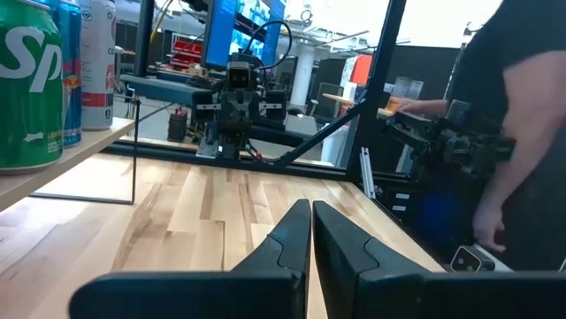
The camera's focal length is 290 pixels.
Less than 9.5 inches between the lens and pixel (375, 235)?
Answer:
No.
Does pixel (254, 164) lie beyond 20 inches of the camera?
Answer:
Yes.
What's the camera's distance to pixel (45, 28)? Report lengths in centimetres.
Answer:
20.0 centimetres.
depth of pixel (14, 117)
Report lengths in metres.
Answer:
0.196 metres.
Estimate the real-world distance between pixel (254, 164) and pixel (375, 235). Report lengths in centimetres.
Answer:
36.4 centimetres.
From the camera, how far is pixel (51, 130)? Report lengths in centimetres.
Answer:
22.1 centimetres.
